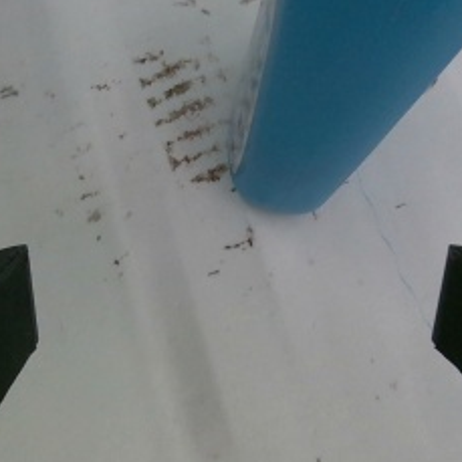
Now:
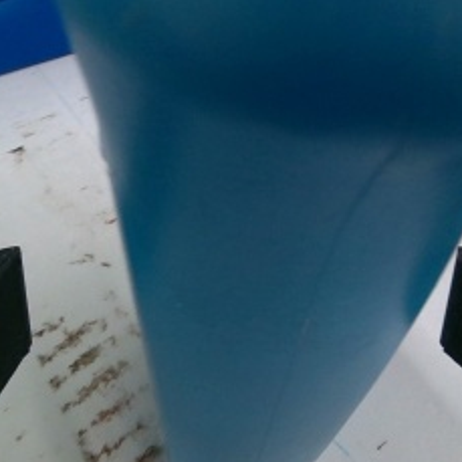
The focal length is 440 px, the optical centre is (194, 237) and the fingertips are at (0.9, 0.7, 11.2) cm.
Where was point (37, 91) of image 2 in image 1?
out of view
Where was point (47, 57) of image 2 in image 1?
out of view
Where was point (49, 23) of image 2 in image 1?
out of view
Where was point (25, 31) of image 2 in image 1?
out of view
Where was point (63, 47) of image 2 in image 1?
out of view
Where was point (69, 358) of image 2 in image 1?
[165, 85]
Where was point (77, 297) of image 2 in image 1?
[177, 36]
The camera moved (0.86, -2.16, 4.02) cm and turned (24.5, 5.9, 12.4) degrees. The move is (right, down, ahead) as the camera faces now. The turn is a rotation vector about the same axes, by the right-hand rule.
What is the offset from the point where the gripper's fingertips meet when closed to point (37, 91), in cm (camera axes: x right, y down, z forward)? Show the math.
Same point in image 1: out of view, so can't triangulate
Estimated depth ~ 28.5 cm
Right of the camera = (x - centre x) * depth / focal length = (37 - 194) * 28.5 / 440 = -10.2 cm
Down from the camera = (y - centre y) * depth / focal length = (91 - 237) * 28.5 / 440 = -9.5 cm
From the fingertips = (right, down, depth) - fingertips = (-10.2, -9.5, 28.5) - (0.9, 0.7, 11.2) = (-11.1, -10.2, 17.3) cm
Between the fingers? no
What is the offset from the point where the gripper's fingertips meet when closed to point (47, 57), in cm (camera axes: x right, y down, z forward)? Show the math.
Same point in image 1: out of view, so can't triangulate
Estimated depth ~ 30.5 cm
Right of the camera ~ -10.3 cm
Down from the camera ~ -12.6 cm
From the fingertips = (right, down, depth) - fingertips = (-10.3, -12.6, 30.5) - (0.9, 0.7, 11.2) = (-11.2, -13.3, 19.3) cm
Between the fingers? no
